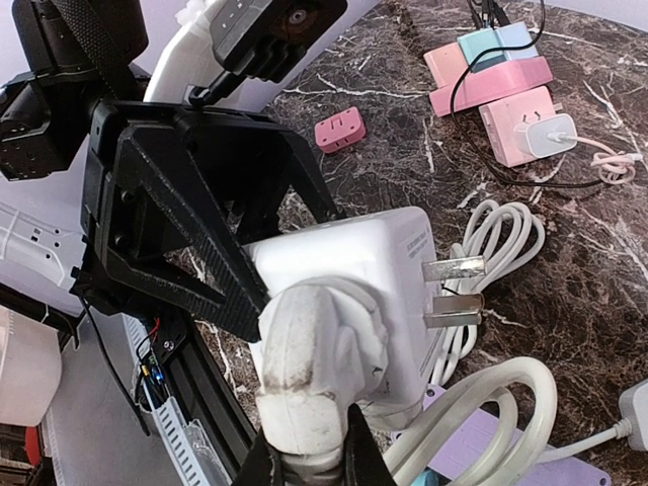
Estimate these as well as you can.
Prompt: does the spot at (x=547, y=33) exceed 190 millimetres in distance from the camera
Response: yes

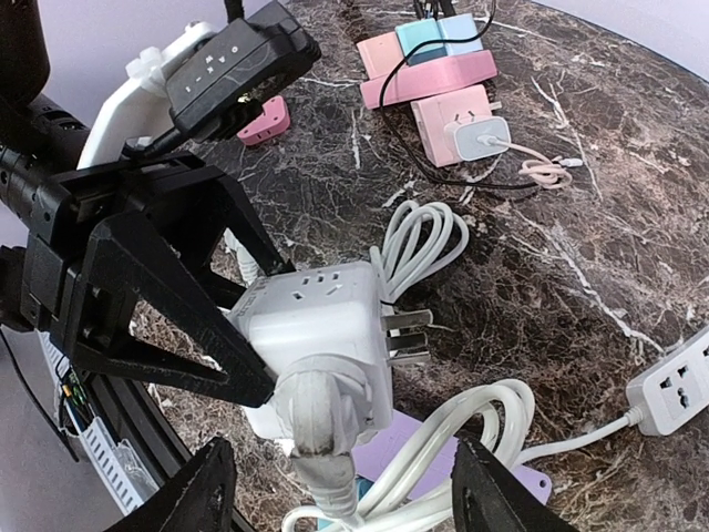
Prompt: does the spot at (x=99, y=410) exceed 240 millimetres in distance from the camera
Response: yes

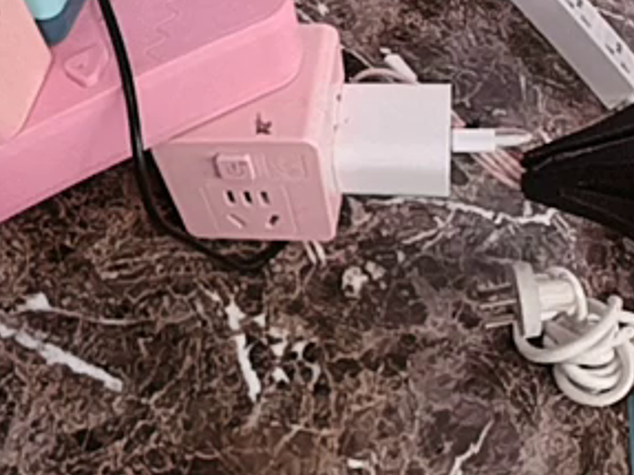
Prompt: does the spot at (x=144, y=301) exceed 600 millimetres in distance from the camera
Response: no

